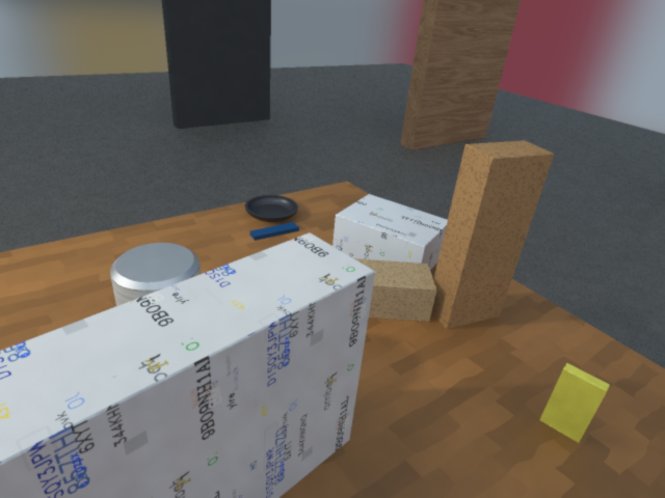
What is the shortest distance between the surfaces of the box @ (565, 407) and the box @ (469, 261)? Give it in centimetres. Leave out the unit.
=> 12.7
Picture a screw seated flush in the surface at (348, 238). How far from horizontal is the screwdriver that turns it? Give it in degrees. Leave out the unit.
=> 0
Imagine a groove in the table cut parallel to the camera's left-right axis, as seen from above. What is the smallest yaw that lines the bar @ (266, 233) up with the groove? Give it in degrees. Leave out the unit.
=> 32
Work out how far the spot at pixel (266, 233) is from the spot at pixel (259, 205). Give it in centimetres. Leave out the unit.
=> 9.9
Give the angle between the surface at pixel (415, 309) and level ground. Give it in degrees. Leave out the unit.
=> 90
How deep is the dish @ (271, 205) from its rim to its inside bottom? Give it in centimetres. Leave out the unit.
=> 1.1
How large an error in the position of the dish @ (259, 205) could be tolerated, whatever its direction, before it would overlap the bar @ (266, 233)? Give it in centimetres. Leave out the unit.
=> 1.0
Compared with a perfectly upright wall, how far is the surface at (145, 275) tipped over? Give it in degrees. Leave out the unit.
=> 90
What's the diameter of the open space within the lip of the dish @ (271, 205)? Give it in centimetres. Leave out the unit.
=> 7.4
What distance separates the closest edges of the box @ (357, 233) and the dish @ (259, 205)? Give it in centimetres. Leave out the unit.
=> 9.4
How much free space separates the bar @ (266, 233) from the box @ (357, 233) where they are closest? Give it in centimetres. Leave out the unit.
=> 6.9
